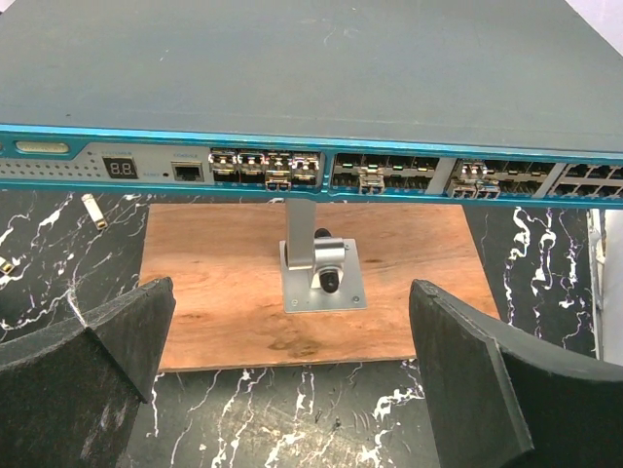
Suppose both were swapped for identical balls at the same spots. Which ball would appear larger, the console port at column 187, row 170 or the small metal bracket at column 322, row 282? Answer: the console port
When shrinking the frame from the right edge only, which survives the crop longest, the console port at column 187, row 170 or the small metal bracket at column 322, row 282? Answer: the console port
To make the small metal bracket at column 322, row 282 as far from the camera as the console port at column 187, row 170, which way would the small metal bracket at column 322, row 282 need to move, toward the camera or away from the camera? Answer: toward the camera
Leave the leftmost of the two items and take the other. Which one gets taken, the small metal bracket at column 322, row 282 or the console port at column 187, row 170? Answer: the small metal bracket
